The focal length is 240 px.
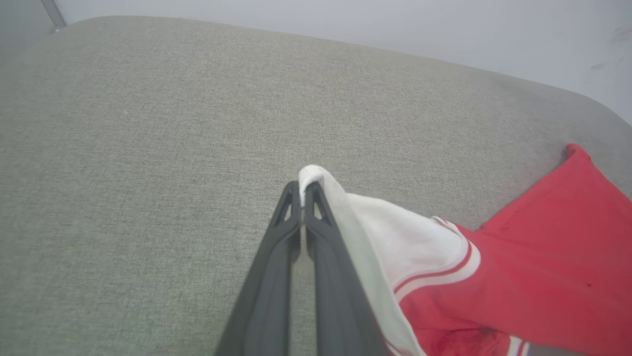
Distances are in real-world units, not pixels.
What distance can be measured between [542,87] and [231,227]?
61.2cm

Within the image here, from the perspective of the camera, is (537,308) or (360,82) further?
(360,82)

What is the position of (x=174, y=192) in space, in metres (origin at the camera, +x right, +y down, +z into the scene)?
(-0.107, 0.016, 0.185)

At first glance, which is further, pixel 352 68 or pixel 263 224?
pixel 352 68

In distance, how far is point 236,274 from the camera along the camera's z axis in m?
0.162

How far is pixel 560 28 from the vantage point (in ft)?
1.798

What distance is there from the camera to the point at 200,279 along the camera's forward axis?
157 millimetres

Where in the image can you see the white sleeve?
(395, 237)

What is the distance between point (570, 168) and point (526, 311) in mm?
213

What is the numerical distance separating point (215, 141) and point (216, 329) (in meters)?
0.146

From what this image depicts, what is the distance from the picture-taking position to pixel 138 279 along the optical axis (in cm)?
15.1

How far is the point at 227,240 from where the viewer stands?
0.172m

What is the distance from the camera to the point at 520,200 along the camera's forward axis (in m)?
0.230

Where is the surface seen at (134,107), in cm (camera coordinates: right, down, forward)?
(-17.3, -6.1, 22.8)

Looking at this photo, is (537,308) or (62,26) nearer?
(537,308)

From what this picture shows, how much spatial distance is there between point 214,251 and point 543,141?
0.412 m

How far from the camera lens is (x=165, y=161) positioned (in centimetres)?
19.8

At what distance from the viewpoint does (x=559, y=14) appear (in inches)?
20.54
